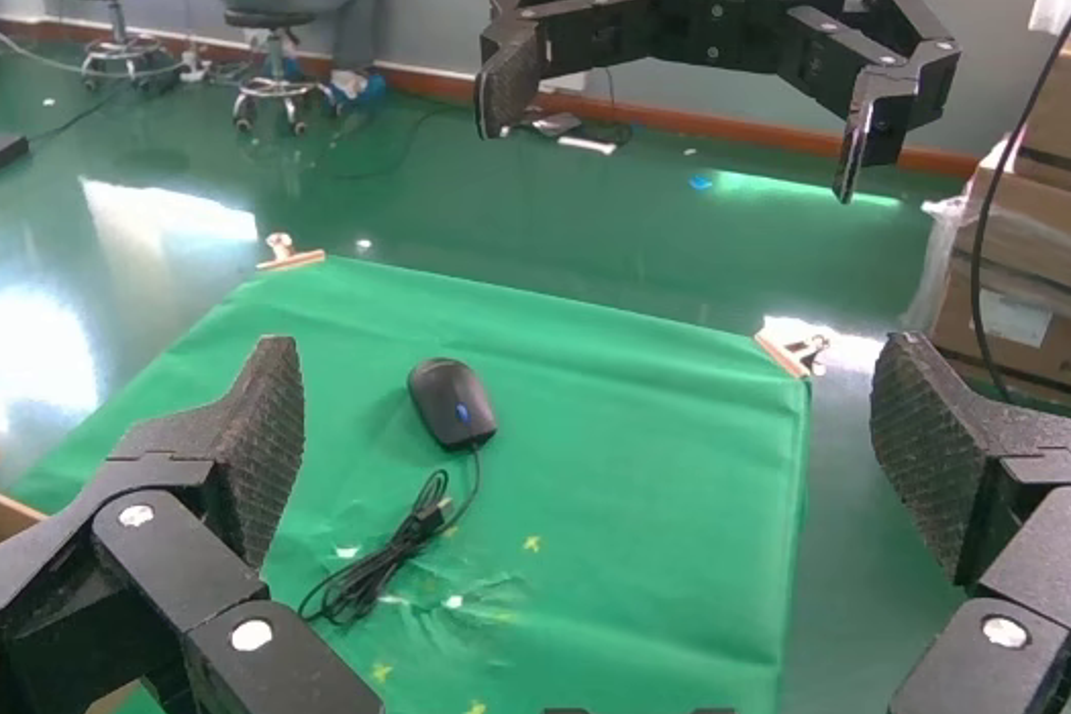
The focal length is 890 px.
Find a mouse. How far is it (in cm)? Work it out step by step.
Location: (445, 386)
Endpoints: (422, 418), (483, 388)
Span in the image = sqrt((483 - 422)**2 + (418 - 388)**2) = 68 px
Actual span ~ 5.4 cm
Distance = focal length * actual span / span in the image = 890 * 5.4 / 68 = 70.7 cm
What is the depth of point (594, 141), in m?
3.12
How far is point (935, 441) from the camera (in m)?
0.13
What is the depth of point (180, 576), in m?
0.09
